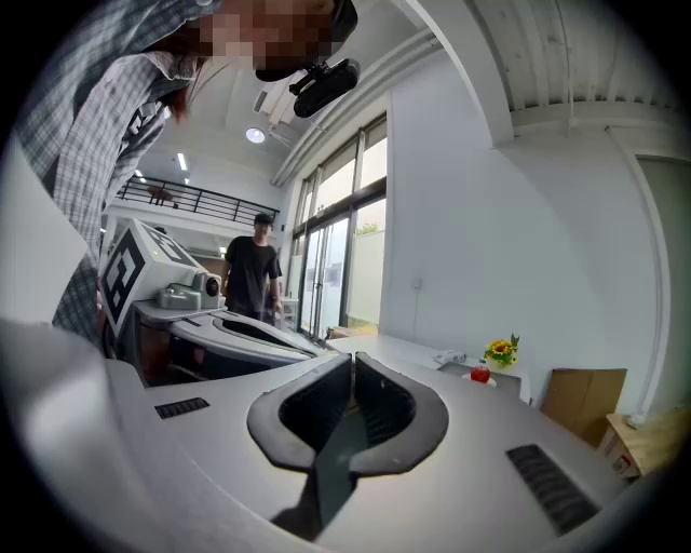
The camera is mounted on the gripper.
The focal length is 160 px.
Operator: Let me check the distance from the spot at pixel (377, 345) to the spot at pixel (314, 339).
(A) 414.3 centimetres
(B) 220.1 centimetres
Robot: B
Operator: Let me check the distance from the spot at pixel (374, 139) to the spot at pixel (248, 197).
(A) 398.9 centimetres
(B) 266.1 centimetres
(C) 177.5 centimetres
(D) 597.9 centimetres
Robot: A
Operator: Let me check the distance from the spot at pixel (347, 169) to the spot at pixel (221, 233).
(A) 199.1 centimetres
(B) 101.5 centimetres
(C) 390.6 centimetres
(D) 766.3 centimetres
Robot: C
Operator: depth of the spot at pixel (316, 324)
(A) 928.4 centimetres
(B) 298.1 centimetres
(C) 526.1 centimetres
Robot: B
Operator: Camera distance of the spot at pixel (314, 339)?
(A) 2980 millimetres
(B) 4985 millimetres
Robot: A
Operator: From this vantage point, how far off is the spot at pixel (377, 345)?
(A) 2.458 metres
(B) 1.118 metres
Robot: B
